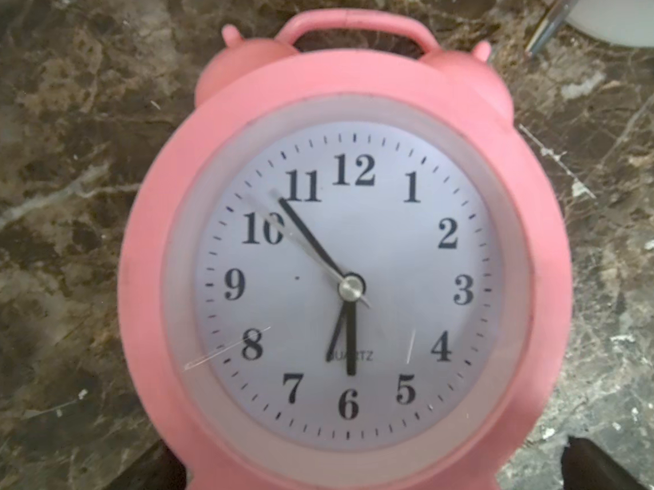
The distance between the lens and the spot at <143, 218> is 0.09 m.
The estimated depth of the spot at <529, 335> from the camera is 0.08 m.
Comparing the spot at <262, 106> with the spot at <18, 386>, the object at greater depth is the spot at <18, 386>.
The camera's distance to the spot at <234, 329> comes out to 0.10 m.
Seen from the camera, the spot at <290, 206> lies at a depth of 0.10 m.
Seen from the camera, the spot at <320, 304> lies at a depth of 0.10 m.
